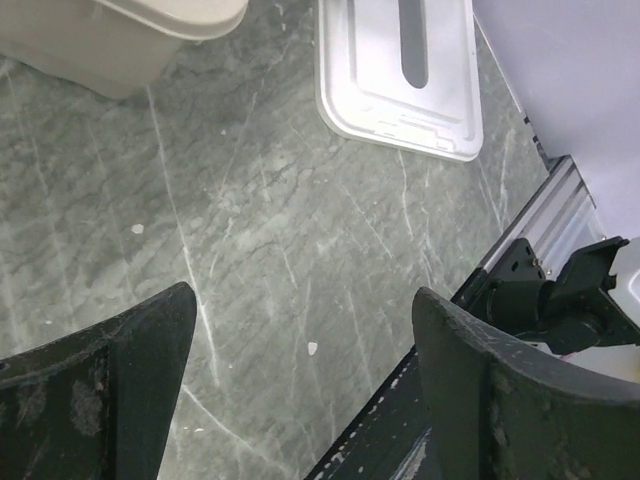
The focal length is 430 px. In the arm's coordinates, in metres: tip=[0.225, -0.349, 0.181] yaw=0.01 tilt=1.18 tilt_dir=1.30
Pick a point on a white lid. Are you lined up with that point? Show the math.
White lid: at (396, 72)
Going straight down, the gripper lands at: (169, 310)
Offset right in the image ≈ 0.189 m
Offset up in the image ≈ 0.233 m
Image right, in the arm's axes = (cos(yaw), sin(yaw)) = (cos(0.01), sin(0.01)) = (1.000, 0.010)
Image up, in the arm's axes = (-sin(yaw), cos(yaw)) = (-0.010, 1.000)
Move = offset right · image right + offset up · image up = 0.189 · (1.000, 0.010) + 0.233 · (-0.010, 1.000) = (0.187, 0.235) m
Goal = tip + move = (0.225, -0.349) + (0.187, 0.235) = (0.412, -0.114) m
Length of the move = √(0.187² + 0.235²) = 0.300 m
Lined up (within 0.02 m)? 0.300 ≥ 0.02, so no
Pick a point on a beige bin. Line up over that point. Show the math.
Beige bin: at (98, 42)
Going straight down, the gripper lands at: (169, 310)
Offset right in the image ≈ -0.067 m
Offset up in the image ≈ 0.121 m
Image right, in the arm's axes = (cos(yaw), sin(yaw)) = (cos(0.01), sin(0.01)) = (1.000, 0.010)
Image up, in the arm's axes = (-sin(yaw), cos(yaw)) = (-0.010, 1.000)
Move = offset right · image right + offset up · image up = -0.067 · (1.000, 0.010) + 0.121 · (-0.010, 1.000) = (-0.068, 0.120) m
Goal = tip + move = (0.225, -0.349) + (-0.068, 0.120) = (0.157, -0.229) m
Length of the move = √((-0.068)² + 0.120²) = 0.138 m
Lined up already (within 0.02 m)? 0.138 ≥ 0.02, so no
